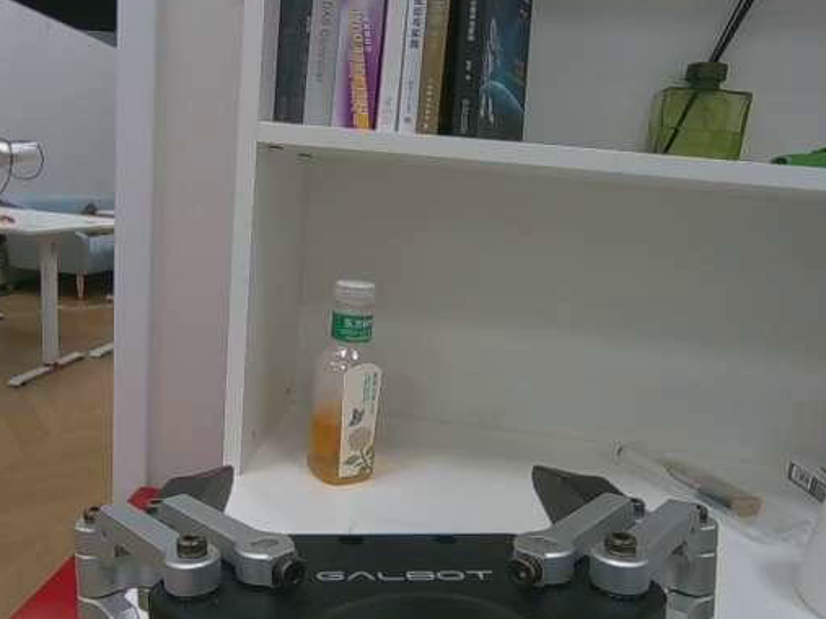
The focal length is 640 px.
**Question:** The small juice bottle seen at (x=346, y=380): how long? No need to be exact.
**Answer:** 21 cm.

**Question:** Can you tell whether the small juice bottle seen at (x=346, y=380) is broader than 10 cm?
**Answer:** No.

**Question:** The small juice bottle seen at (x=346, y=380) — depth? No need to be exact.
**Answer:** 62 cm.

